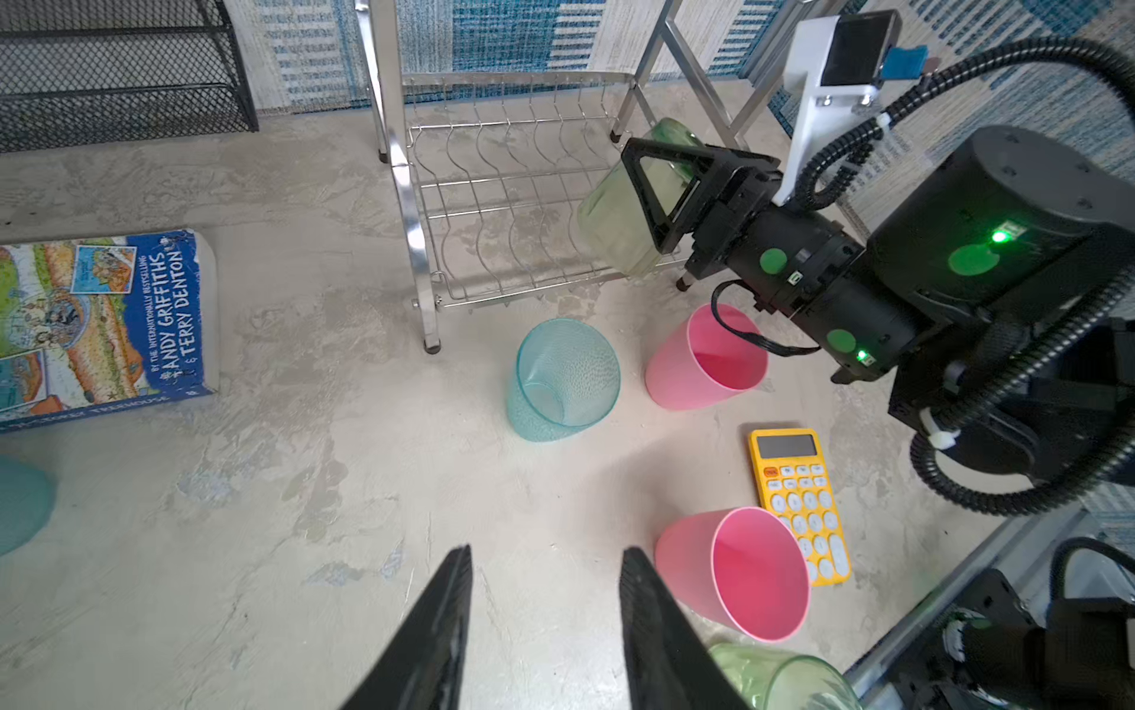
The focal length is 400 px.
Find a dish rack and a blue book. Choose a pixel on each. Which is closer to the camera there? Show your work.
Dish rack: pixel (498, 146), depth ≈ 50.8 cm
Blue book: pixel (108, 306), depth ≈ 31.0 cm
Depths: 31.0 < 50.8
Closer: blue book
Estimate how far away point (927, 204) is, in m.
0.182
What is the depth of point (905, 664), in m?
0.382
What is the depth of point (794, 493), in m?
0.404
